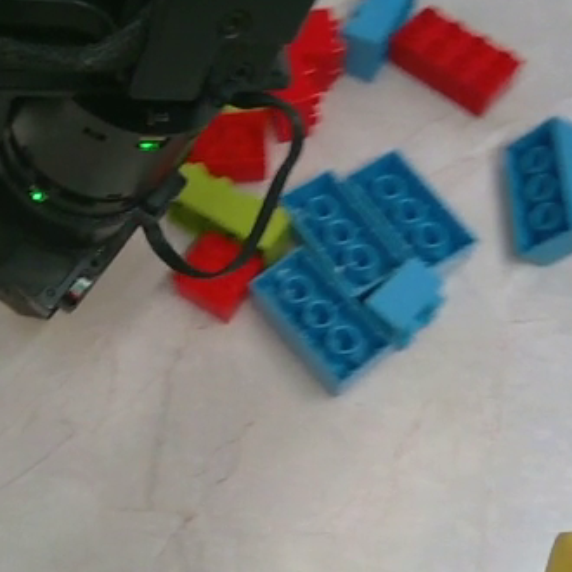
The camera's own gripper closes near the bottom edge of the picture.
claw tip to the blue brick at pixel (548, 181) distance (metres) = 0.297
